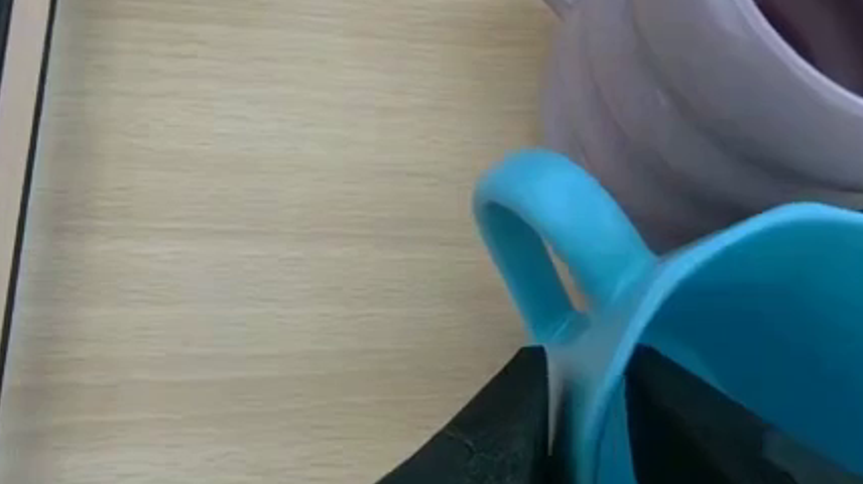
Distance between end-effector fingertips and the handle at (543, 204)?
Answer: 2.9 centimetres.
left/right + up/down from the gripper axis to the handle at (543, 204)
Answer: 0.8 centimetres left, then 2.4 centimetres up.
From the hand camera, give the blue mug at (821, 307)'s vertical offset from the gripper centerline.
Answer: 0.2 centimetres up.
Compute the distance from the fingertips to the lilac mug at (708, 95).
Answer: 5.0 centimetres.
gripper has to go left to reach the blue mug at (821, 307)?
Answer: No.
